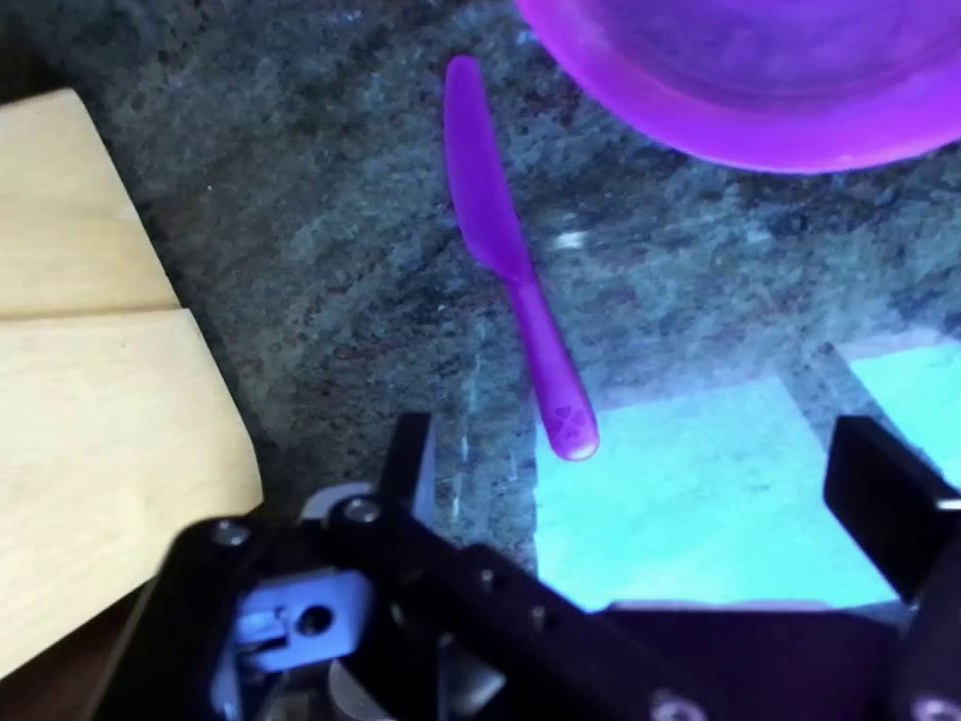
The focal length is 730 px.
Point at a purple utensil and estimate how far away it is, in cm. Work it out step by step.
Pixel: (524, 271)
Opposite edges: (445, 72), (572, 459)
Size in the image = √((572 − 445)² + (459 − 72)²) = 407 px
True size ≈ 16.8 cm
Distance from the camera = focal length × true size / size in the image = 730 × 16.8 / 407 = 30.1 cm
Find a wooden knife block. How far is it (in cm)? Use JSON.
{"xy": [35, 401], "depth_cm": 20.6}
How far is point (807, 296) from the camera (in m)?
0.293
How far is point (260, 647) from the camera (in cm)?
11.0
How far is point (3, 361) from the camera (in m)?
0.198
